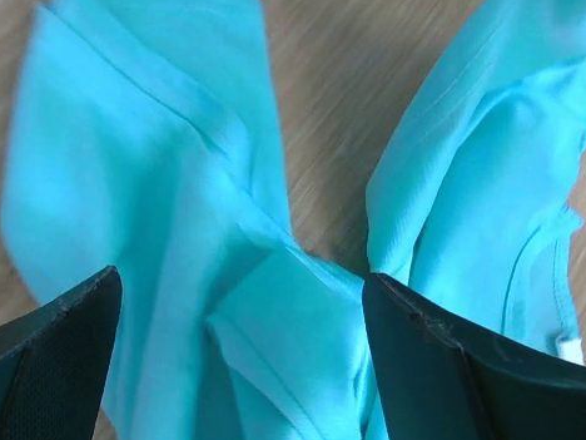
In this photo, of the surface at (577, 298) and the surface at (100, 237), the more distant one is the surface at (577, 298).
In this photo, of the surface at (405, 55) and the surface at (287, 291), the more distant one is the surface at (405, 55).
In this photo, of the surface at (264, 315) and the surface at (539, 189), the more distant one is the surface at (539, 189).
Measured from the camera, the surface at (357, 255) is twenty-seven centimetres away.
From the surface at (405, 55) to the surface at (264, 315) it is sixteen centimetres.
